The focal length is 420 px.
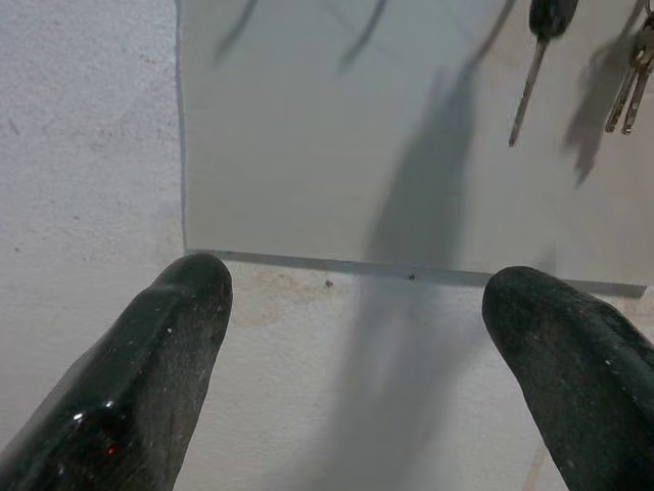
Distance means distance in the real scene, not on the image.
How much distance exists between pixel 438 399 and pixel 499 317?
250 millimetres

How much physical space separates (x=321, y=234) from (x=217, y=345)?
6.87 inches

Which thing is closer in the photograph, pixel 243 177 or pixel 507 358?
pixel 507 358

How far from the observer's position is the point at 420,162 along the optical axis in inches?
9.71

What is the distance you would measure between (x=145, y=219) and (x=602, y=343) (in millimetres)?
260

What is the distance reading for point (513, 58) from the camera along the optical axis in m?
0.224

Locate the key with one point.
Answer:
(528,80)

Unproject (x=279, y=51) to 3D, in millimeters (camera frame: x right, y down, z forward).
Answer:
(-28, -104, 224)

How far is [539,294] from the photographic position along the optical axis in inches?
3.28

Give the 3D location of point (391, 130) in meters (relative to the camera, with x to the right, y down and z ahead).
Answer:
(0.034, -0.066, 0.240)

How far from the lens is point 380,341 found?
0.982ft

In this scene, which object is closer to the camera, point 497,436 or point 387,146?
point 387,146

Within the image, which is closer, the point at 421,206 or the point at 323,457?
the point at 421,206

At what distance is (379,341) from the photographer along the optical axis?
29.9cm

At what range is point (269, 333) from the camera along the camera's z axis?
298 mm

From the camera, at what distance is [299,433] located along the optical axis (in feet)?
1.098

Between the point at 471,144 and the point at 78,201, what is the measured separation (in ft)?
0.803

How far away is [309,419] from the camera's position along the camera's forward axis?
1.079ft
